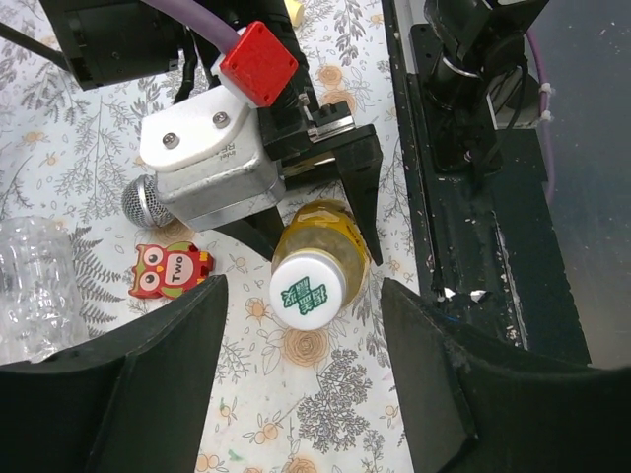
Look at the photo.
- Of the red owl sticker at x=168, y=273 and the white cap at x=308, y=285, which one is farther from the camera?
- The red owl sticker is the more distant one.
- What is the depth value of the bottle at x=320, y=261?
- The depth is 0.148 metres.
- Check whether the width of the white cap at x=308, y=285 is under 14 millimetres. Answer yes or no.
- no
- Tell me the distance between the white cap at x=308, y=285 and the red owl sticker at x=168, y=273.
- About 0.238 metres, straight-line.
